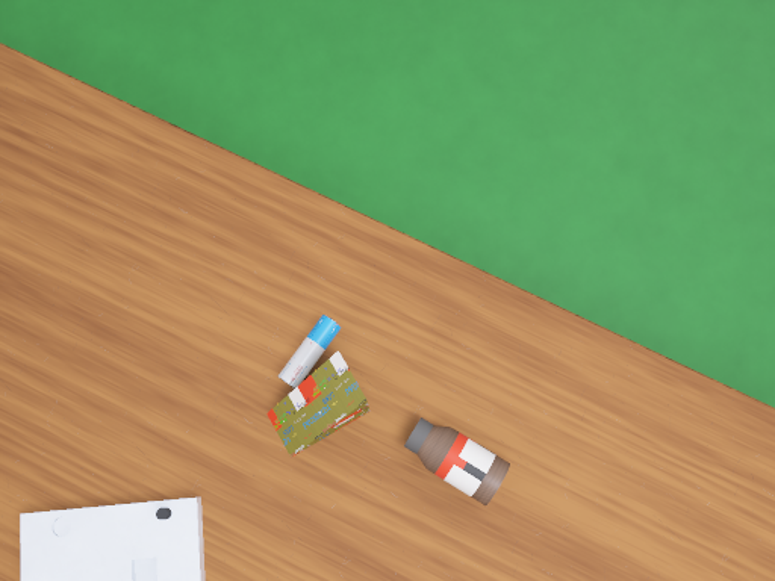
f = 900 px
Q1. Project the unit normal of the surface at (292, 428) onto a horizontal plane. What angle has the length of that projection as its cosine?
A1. around 37°

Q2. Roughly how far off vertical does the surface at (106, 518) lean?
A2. around 90°

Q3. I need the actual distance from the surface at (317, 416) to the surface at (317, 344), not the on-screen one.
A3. around 7.6 cm

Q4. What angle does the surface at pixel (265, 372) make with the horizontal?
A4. around 0°

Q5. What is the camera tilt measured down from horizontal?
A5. around 78°

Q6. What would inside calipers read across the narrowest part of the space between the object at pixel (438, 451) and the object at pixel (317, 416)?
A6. around 4.3 cm

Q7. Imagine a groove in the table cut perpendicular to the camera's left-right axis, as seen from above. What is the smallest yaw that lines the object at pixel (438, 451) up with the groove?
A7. around 58°

